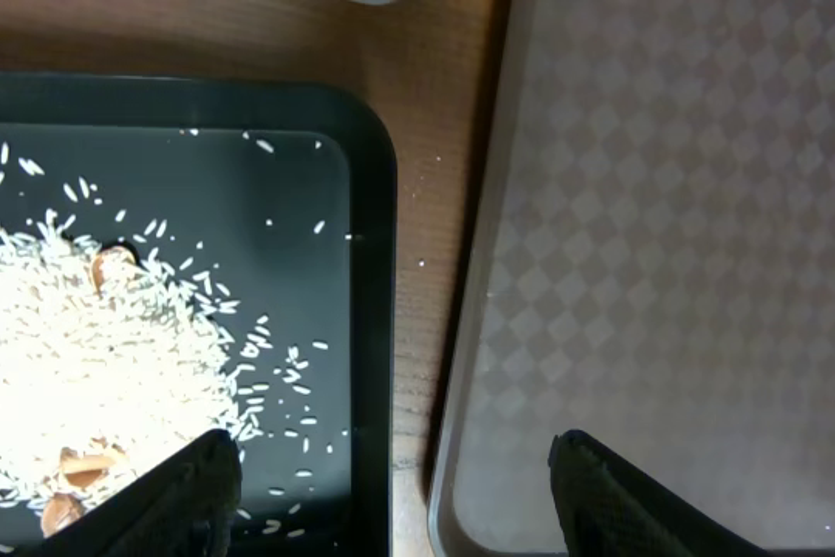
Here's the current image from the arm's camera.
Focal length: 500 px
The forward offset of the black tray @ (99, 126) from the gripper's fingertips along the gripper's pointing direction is 10.4 cm.
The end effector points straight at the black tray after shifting 9.9 cm left and 4.4 cm up.
